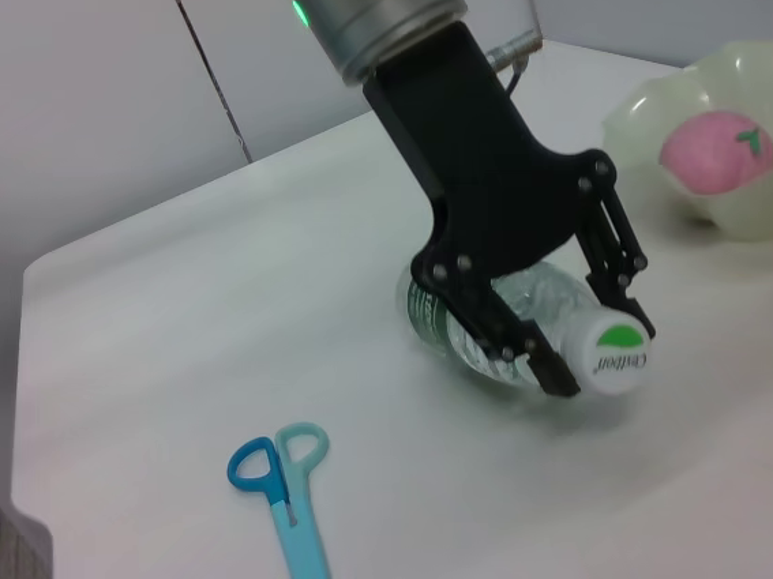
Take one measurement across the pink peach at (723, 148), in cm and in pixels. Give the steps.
Actual size ≈ 5.6 cm
Endpoints: (674, 175), (761, 128)
Size in pixels = √((761 − 674)² + (175 − 128)²) = 99 px
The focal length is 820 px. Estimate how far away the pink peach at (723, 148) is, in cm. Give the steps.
Distance from the camera = focal length × actual size / size in pixels = 820 × 5.6 / 99 = 46.4 cm
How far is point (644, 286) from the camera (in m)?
0.47
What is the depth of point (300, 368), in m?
0.51
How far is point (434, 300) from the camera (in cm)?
41.5
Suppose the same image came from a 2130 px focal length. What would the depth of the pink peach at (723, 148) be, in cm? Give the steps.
Distance from the camera = focal length × actual size / size in pixels = 2130 × 5.6 / 99 = 120.5 cm
